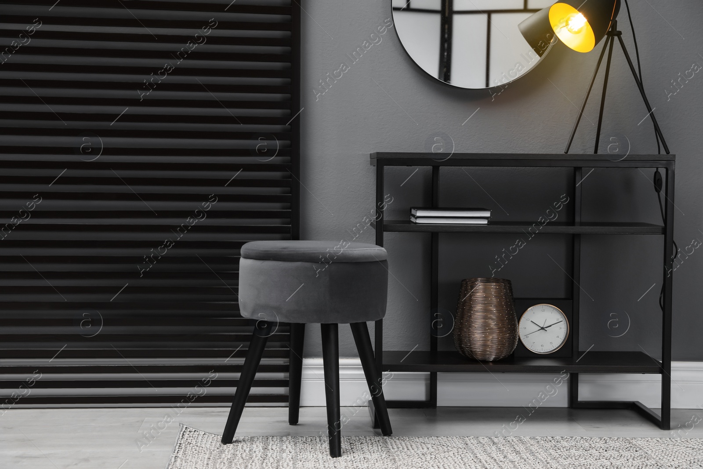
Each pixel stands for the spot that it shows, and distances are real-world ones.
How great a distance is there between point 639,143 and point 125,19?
1.92m

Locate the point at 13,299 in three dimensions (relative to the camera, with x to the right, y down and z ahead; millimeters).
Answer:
(-1206, 230, 2055)

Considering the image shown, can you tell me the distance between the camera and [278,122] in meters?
2.08

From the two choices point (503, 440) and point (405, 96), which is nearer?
point (503, 440)

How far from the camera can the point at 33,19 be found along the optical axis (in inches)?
79.1

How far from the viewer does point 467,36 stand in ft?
6.85

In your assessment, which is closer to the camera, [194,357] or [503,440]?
[503,440]

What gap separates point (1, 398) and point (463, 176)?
72.4 inches

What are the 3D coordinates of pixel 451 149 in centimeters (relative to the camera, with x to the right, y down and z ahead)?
(37, -31, 213)

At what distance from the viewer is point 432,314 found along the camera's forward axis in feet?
6.91

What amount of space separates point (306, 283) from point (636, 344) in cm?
137

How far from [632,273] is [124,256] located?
1.88 meters

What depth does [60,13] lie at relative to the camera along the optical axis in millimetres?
2016

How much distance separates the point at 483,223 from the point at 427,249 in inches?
13.3

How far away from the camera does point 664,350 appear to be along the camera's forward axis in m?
1.88

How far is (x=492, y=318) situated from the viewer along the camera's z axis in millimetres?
1916

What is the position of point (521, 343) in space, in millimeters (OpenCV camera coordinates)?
(604, 388, 2045)

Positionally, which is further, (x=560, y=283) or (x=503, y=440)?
(x=560, y=283)

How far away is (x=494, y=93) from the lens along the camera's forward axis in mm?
2127

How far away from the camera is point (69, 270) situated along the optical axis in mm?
2064

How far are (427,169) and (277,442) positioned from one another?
1071 millimetres
